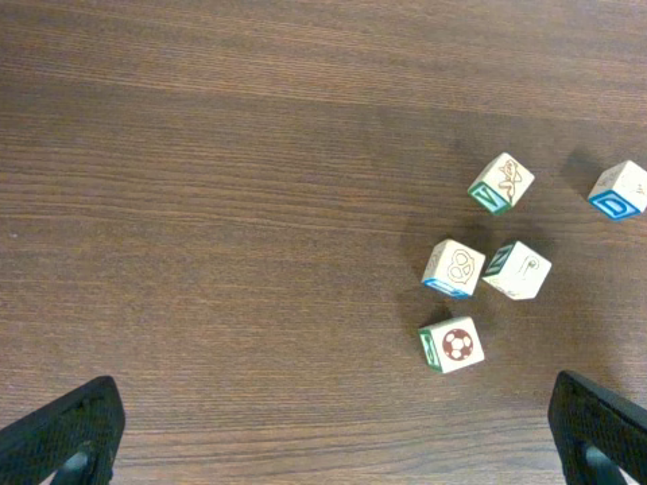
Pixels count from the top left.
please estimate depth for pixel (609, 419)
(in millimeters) around 74 mm
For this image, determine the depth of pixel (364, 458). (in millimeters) around 299 mm
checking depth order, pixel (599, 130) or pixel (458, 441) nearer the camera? pixel (458, 441)
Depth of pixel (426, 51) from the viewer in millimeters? around 366 mm
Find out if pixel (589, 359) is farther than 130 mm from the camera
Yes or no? yes
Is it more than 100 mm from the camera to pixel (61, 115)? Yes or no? yes
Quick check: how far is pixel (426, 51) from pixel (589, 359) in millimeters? around 280 mm
